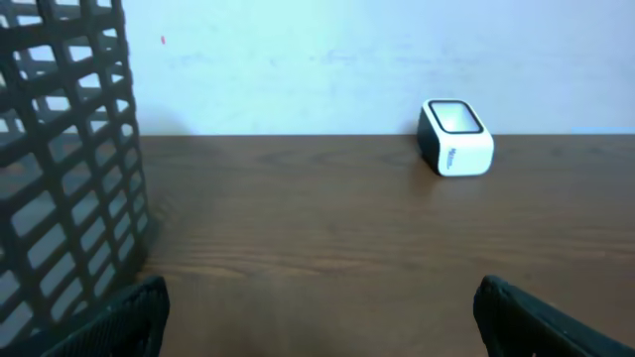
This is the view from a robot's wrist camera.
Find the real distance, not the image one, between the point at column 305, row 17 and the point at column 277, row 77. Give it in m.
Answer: About 0.100 m, straight-line.
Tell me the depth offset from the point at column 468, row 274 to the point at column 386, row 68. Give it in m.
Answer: 0.209 m behind.
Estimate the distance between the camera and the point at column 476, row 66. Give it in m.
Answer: 0.562 m from the camera.
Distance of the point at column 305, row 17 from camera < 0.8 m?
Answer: Yes.
